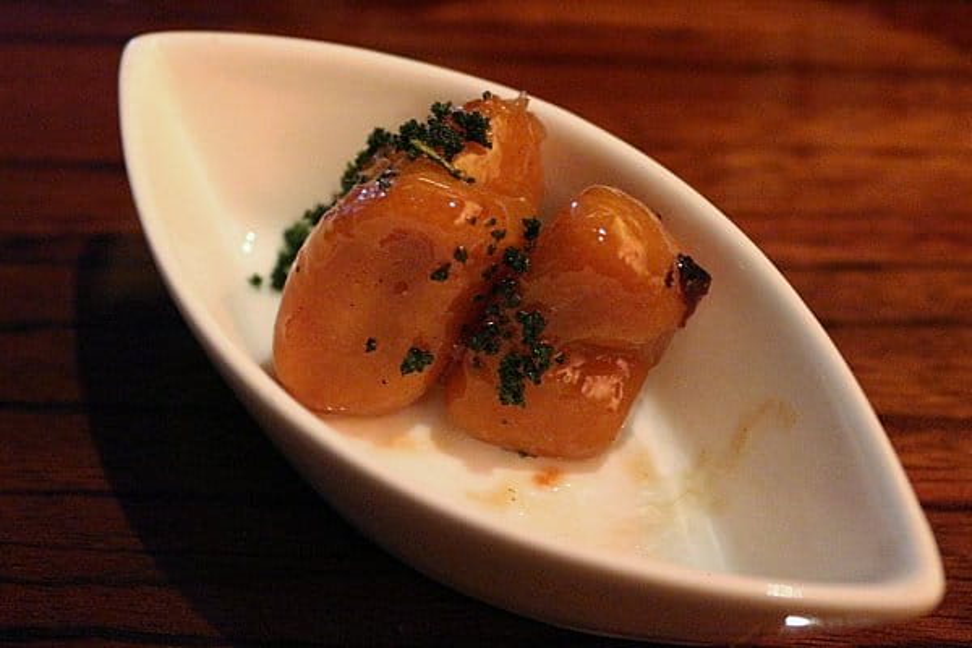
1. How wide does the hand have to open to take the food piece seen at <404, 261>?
Approximately 1.0 inches
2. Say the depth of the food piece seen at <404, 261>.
Approximately 7.8 inches
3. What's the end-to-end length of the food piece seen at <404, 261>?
Approximately 2.0 inches
